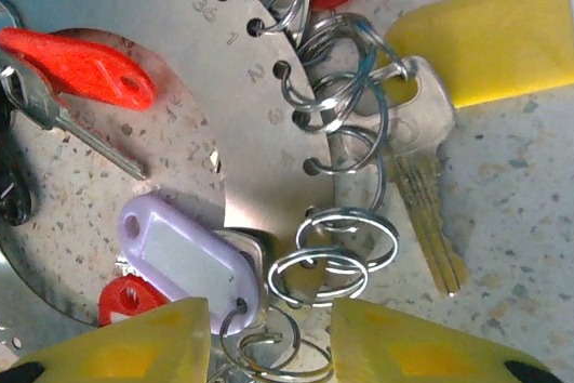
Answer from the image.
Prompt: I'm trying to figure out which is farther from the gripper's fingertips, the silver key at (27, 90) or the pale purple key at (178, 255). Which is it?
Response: silver key

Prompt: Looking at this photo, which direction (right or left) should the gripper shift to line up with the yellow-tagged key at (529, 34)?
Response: right

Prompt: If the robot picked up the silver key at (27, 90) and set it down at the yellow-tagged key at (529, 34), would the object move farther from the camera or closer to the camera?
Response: closer

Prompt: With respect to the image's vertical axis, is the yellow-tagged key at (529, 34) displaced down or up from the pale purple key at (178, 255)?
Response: up

